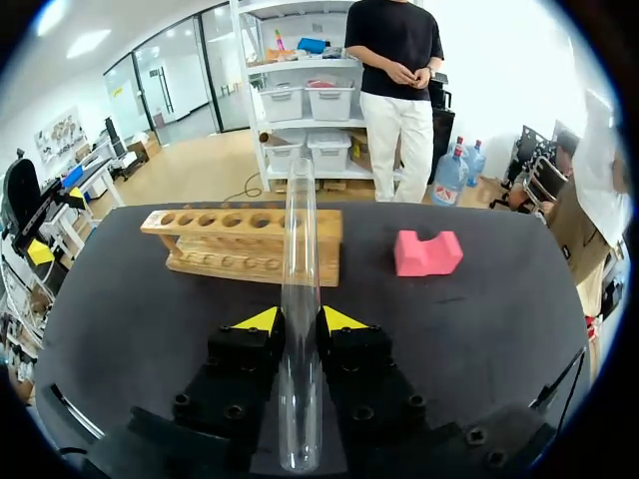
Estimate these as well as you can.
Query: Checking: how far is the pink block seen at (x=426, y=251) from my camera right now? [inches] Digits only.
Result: 9.2
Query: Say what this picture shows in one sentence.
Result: A robot gripper holds a clear tube above a dark table with a wooden rack and a pink block, while a person stands in the background.
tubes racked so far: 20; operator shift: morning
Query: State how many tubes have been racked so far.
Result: 20 tubes
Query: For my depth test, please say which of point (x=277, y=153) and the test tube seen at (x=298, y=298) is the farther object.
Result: point (x=277, y=153)
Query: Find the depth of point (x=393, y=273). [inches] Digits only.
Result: 9.4
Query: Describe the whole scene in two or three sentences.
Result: A black gripper with yellow parts holds a clear glass tube over a dark tabletop, with a wooden rack with holes and a pink notched block nearby. Behind the table, a person in a black top and white trousers stands beside white shelves holding plastic bins. Large blue water bottles stand on the floor to the right of the person.
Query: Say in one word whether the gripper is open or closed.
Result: Closed
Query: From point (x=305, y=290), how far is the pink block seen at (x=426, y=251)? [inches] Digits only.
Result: 7.8
